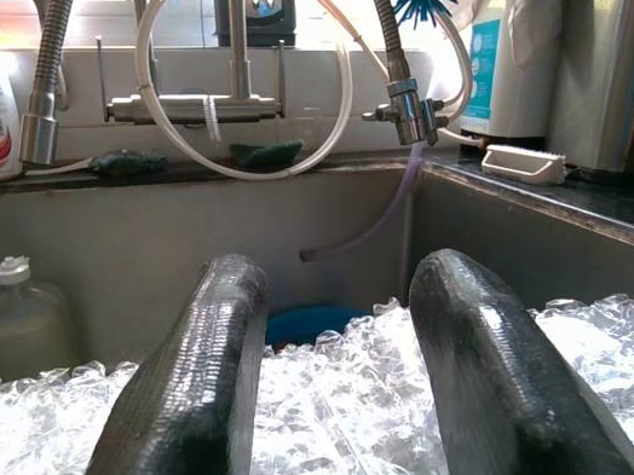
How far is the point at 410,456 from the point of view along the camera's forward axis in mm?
98

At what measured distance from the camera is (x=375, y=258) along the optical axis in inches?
23.60

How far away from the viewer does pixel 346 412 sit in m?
0.110

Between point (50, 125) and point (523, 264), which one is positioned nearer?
point (50, 125)

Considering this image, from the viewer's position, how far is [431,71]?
59.3cm

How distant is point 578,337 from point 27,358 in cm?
47.7

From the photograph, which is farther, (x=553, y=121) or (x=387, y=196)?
(x=387, y=196)

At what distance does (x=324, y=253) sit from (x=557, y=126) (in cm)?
27.5

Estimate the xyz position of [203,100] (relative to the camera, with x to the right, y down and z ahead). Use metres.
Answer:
(-0.111, -0.134, 0.480)

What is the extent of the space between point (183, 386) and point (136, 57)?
48.0 cm

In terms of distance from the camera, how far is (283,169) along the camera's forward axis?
0.530 metres

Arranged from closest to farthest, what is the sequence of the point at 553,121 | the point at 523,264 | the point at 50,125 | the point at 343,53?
the point at 50,125 → the point at 523,264 → the point at 553,121 → the point at 343,53

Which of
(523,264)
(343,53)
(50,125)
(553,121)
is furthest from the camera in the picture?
(343,53)

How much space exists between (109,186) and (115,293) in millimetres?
118

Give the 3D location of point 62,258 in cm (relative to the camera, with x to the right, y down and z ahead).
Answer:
(-26.3, 2.1, 49.6)

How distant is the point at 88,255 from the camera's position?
0.502 metres

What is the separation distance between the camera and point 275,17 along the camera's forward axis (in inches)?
21.63

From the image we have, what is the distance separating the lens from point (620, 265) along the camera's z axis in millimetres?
318

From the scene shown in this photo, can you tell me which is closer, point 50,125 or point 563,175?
point 50,125

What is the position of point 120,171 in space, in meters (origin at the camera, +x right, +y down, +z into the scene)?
(-0.199, -0.067, 0.490)

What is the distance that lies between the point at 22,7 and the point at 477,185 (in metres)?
0.491

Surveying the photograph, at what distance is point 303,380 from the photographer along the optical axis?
0.398 ft

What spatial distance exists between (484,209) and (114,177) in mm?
365
